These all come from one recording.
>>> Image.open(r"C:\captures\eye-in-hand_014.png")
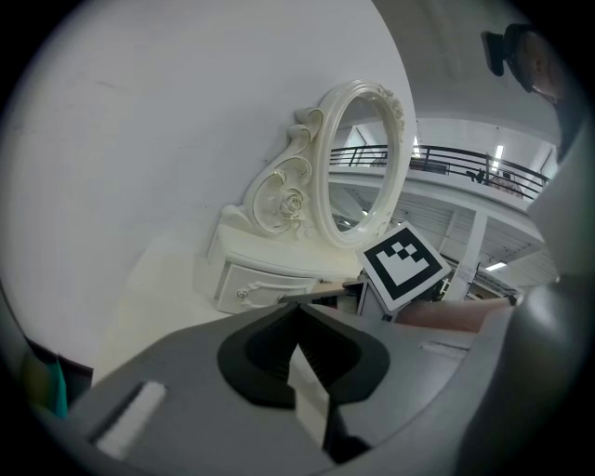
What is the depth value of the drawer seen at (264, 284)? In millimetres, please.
201 mm
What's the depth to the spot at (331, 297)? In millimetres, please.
141 mm
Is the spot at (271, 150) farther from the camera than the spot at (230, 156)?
yes
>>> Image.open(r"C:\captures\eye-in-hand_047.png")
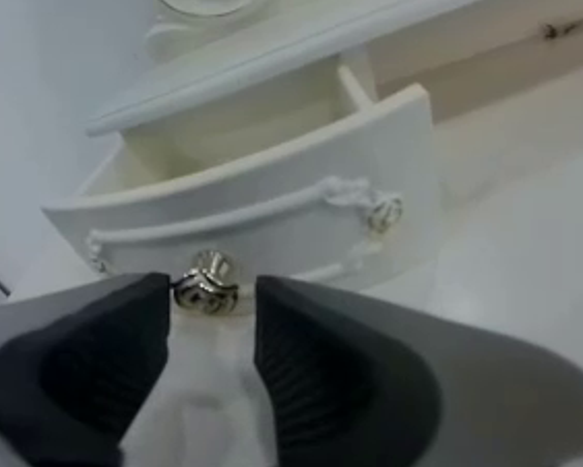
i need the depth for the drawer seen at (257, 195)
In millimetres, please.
108 mm
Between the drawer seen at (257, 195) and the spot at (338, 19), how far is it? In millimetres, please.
94 mm
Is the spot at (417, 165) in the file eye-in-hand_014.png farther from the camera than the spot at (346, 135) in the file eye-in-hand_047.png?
yes
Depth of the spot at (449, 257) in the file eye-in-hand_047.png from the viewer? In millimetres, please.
155 mm
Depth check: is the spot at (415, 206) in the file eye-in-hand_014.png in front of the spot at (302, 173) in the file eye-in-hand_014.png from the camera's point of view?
no
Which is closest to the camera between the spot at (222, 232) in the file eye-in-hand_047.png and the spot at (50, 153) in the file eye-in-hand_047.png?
the spot at (222, 232) in the file eye-in-hand_047.png
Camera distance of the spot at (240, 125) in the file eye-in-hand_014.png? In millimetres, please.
230 mm
